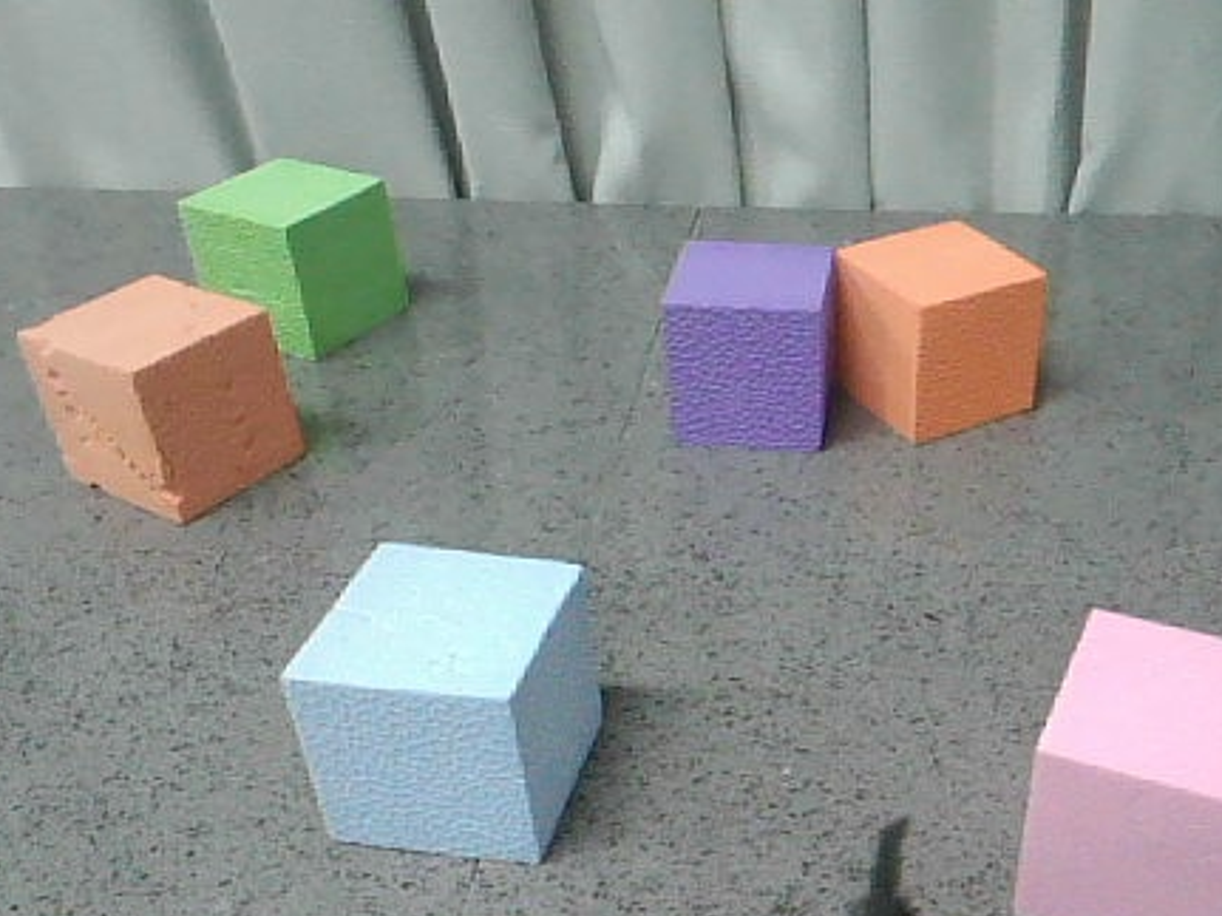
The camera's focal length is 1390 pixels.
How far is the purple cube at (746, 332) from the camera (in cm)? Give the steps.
True size ≈ 7.7 cm
Opposite edges: (741, 443), (751, 245)
Apparent size = √((751 − 741)² + (443 − 245)²) = 198 px
Depth = focal length × true size / apparent size = 1390 × 7.7 / 198 = 54.1 cm
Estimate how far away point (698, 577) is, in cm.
48.2
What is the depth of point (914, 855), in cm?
38.0
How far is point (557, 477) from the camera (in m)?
0.53
